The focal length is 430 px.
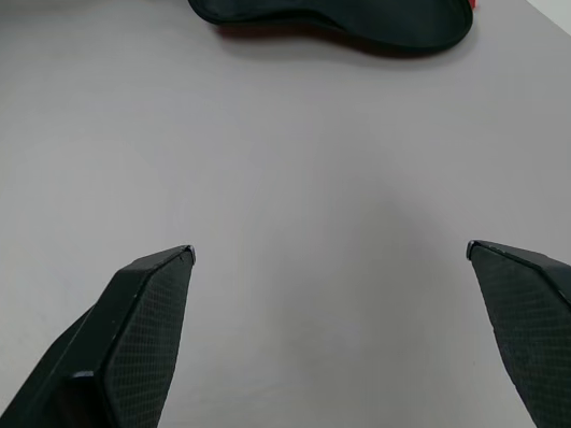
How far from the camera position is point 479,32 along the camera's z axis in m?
0.415

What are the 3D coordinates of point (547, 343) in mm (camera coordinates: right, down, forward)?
(46, 23, 73)

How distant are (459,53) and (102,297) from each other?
0.407 meters

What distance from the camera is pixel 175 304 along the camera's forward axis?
91mm

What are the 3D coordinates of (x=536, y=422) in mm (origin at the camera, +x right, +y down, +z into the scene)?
(46, 38, 77)

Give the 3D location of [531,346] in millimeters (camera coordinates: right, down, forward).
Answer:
(46, 25, 78)

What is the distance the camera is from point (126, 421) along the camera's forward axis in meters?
0.065

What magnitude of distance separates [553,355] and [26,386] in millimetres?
83

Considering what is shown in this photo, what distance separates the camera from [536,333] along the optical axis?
7.6 cm

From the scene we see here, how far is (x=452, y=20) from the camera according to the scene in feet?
1.308

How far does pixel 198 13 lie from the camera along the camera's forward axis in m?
0.340

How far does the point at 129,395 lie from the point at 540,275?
0.073m

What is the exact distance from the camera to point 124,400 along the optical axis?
64 millimetres

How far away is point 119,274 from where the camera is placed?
79 millimetres

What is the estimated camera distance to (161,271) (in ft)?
0.271
